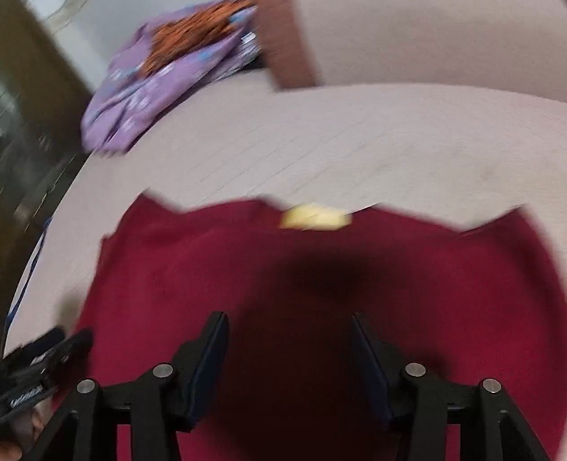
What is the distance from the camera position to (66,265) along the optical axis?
329mm

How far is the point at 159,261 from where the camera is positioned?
0.226 m

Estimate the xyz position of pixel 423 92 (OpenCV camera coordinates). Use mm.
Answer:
(169, -171, 277)

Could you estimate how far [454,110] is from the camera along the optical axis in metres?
0.238

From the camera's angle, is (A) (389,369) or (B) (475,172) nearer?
(A) (389,369)

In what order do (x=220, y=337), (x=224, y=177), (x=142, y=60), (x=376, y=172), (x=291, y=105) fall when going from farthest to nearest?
(x=142, y=60), (x=291, y=105), (x=224, y=177), (x=376, y=172), (x=220, y=337)

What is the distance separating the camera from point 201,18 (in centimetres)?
49.5

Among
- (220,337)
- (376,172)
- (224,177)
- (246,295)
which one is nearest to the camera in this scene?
(220,337)

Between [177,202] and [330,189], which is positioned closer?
[330,189]

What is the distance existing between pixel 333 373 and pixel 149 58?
70.8 centimetres

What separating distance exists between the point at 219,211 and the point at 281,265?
3.44 inches

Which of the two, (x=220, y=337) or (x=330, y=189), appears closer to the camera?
(x=220, y=337)

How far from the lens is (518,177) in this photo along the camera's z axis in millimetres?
165

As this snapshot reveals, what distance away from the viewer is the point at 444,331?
123 millimetres

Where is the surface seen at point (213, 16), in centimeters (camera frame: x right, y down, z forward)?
(-15.7, -48.3, 47.2)

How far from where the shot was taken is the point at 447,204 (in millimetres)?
179

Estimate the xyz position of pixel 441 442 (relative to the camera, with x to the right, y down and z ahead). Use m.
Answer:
(0.038, 0.049, 0.043)

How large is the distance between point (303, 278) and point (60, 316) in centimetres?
33.4

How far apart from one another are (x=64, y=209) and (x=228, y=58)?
1.550 feet

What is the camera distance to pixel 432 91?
27.2 cm

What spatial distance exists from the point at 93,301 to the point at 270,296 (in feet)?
0.602

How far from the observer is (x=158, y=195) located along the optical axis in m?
0.325

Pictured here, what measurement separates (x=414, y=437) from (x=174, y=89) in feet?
1.749
